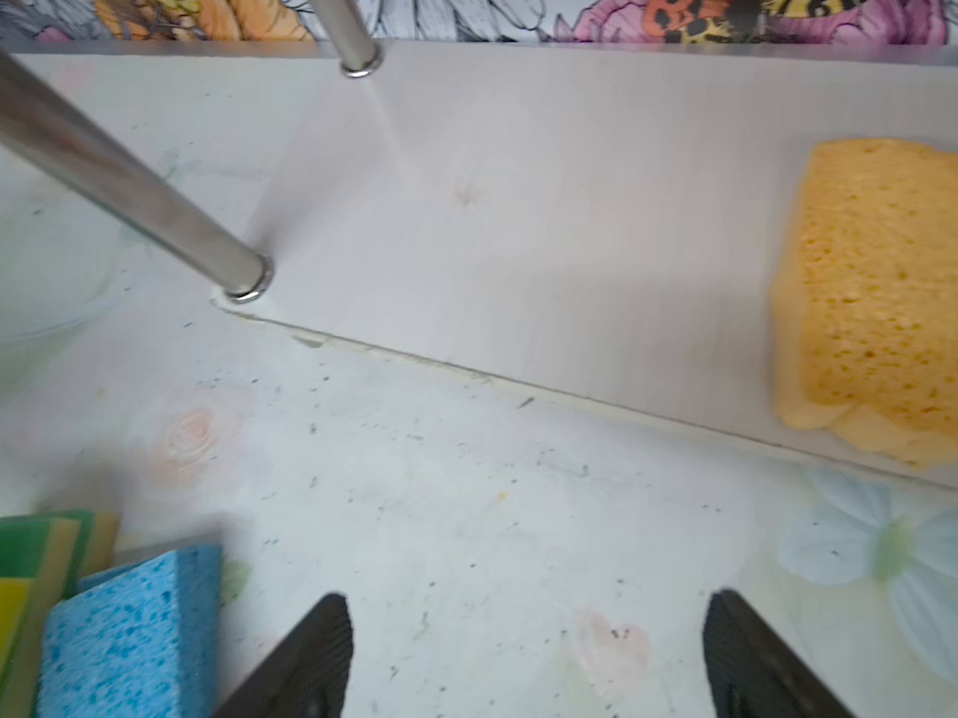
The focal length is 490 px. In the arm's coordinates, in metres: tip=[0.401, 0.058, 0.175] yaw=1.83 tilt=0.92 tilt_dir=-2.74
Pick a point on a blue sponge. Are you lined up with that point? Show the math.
Blue sponge: at (128, 637)
Going straight down, the gripper lands at: (589, 598)
Error right in the image ~ -0.231 m
Error up in the image ~ -0.015 m
Image right, in the arm's axes = (cos(yaw), sin(yaw)) = (cos(1.83), sin(1.83)) = (-0.256, 0.967)
Image up, in the arm's axes = (-sin(yaw), cos(yaw)) = (-0.967, -0.256)
Move = error right * image right + error up * image up = -0.231 * (-0.256, 0.967) + (-0.015) * (-0.967, -0.256) = (0.074, -0.220) m
Goal = tip + move = (0.401, 0.058) + (0.074, -0.220) = (0.475, -0.162) m
Length of the move = sqrt(0.074**2 + (-0.220)**2) = 0.232 m
Lined up (within 0.02 m)? 0.232 >= 0.02, so no
